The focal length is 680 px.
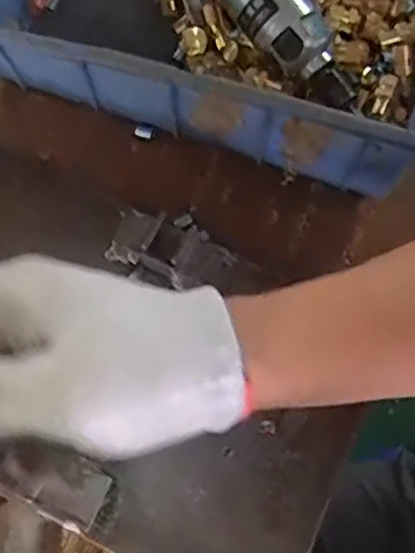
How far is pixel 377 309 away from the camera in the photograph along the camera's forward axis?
29.2 cm

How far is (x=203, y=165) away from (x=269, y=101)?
90mm

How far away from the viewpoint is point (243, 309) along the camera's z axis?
0.967 ft

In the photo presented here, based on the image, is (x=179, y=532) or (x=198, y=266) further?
(x=198, y=266)

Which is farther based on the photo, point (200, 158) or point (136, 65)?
point (200, 158)

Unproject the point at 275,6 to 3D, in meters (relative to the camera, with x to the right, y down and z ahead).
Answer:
(0.039, -0.157, 0.392)

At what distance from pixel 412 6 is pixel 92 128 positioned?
0.710 feet

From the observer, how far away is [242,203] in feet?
1.371

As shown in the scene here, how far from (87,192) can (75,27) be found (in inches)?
4.85

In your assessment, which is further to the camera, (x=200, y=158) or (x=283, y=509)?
(x=200, y=158)

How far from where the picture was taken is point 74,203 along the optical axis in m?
0.400

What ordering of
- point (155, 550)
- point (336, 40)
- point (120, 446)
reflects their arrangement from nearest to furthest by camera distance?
point (120, 446)
point (155, 550)
point (336, 40)

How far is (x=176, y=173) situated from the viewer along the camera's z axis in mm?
434

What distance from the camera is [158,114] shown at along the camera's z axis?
412mm

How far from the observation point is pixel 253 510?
0.350m

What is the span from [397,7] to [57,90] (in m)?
0.224

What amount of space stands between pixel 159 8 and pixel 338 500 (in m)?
0.388

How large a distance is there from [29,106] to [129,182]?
0.284ft

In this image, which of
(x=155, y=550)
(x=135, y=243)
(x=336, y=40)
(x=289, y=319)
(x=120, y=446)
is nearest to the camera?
(x=120, y=446)

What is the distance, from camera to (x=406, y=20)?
0.426m

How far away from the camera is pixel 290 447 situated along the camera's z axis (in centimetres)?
36.0

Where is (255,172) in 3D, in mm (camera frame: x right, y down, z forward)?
(29, -65, 424)

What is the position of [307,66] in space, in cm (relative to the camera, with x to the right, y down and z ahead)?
(5.9, -12.4, 40.1)
